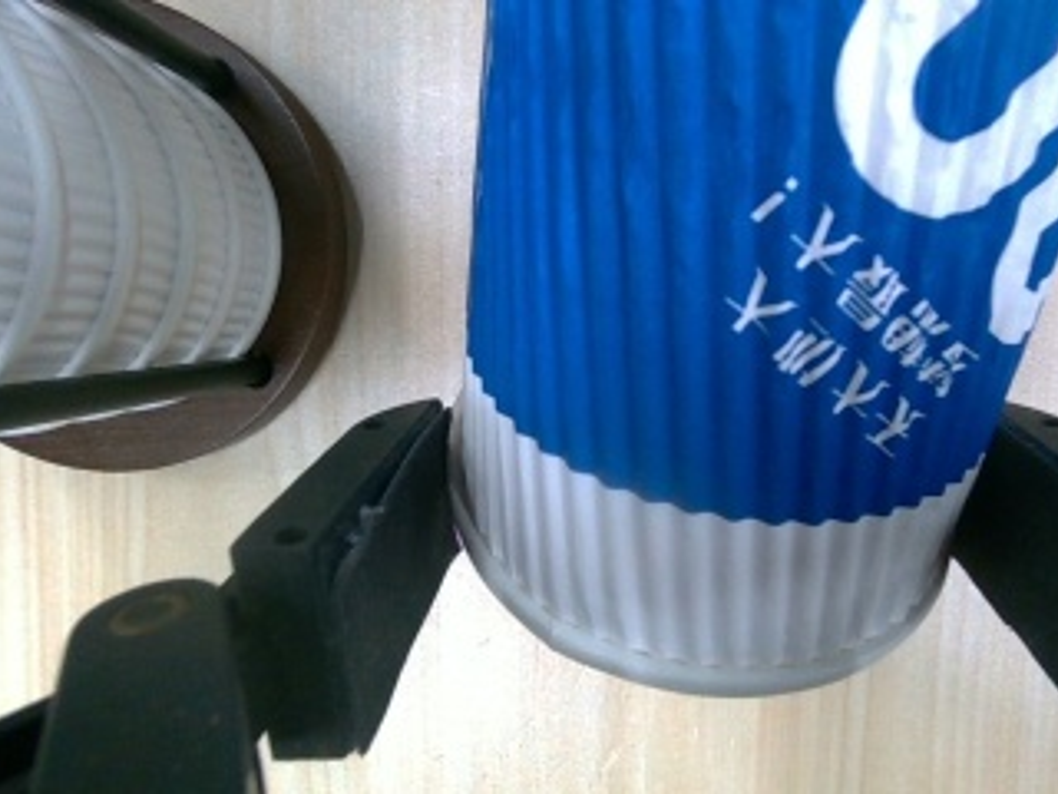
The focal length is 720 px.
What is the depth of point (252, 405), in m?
0.165
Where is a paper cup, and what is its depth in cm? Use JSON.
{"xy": [781, 173], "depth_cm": 4.8}
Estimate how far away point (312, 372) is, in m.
0.174
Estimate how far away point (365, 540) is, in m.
0.067
